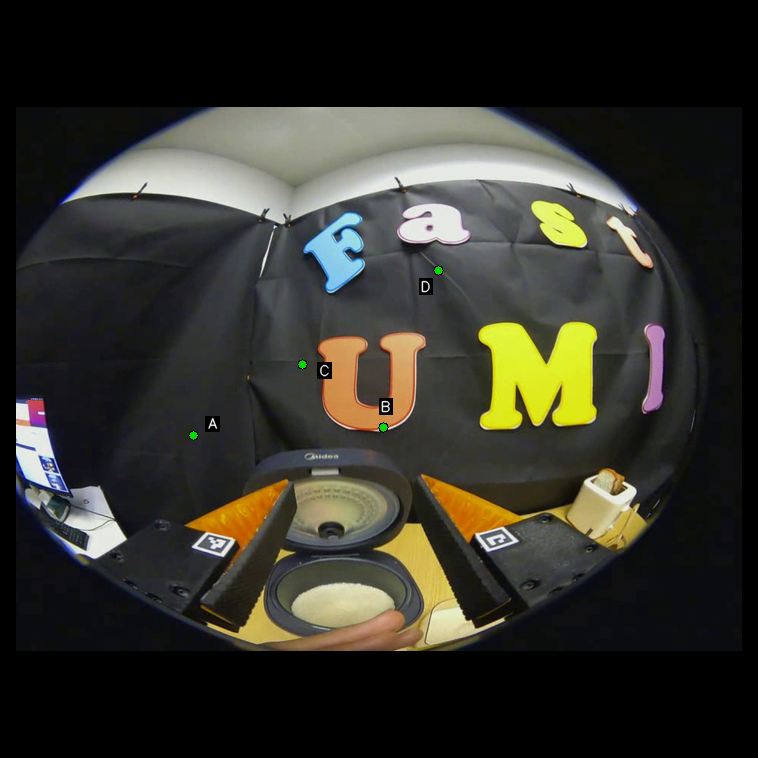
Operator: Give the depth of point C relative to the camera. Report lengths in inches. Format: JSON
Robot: {"result_in": 28.4}
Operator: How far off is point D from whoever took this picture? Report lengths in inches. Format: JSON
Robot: {"result_in": 23.6}
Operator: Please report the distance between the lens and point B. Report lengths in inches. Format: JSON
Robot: {"result_in": 24.3}
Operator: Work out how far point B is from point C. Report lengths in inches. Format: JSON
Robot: {"result_in": 13.2}
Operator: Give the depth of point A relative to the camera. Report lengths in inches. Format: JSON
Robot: {"result_in": 22.7}
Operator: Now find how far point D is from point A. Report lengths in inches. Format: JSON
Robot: {"result_in": 37.0}
